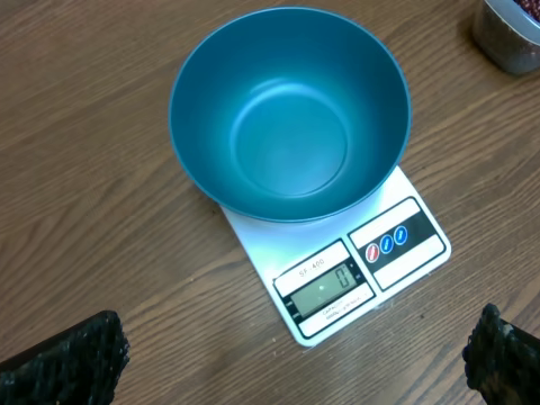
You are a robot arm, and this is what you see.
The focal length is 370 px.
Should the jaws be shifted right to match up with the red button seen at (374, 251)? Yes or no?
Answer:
yes
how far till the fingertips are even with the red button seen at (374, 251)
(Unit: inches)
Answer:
about 7.4in
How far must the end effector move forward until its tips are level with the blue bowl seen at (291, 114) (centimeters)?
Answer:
about 25.3cm
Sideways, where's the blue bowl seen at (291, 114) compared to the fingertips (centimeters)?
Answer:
1.1cm to the left
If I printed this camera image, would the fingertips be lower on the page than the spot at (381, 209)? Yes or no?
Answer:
yes
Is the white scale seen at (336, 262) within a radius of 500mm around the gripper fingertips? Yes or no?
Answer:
yes
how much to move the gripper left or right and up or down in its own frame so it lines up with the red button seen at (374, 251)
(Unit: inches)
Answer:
2.3in to the right and 3.9in down
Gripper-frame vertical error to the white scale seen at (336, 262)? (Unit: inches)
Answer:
4.2in down
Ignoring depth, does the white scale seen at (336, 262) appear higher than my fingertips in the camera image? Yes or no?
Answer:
yes
